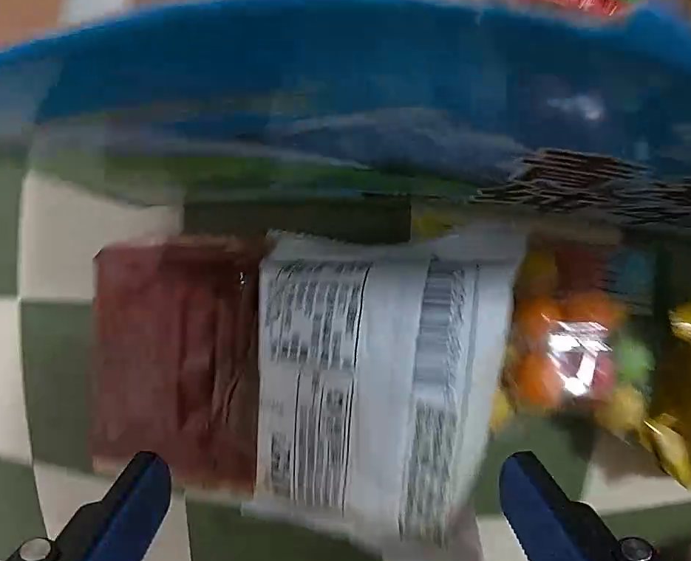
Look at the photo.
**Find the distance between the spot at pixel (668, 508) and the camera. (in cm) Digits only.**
16.0

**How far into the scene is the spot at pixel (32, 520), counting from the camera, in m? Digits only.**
0.181

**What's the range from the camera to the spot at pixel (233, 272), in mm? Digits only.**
152

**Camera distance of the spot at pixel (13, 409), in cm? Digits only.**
18.3

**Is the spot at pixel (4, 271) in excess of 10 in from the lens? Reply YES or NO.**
NO

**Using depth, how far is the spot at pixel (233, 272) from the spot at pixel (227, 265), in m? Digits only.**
0.003

